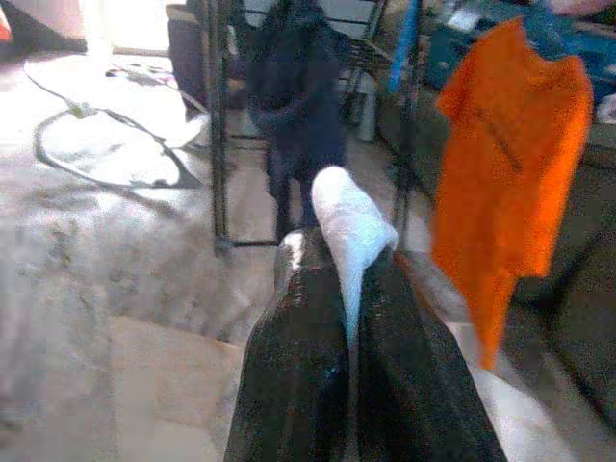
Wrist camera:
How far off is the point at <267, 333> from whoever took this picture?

Roughly 0.063 m

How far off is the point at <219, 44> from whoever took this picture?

Roughly 0.880 m

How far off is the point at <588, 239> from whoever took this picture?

Roughly 0.851 m

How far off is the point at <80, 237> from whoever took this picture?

Roughly 1.132 m

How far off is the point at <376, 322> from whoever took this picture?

Roughly 0.062 m

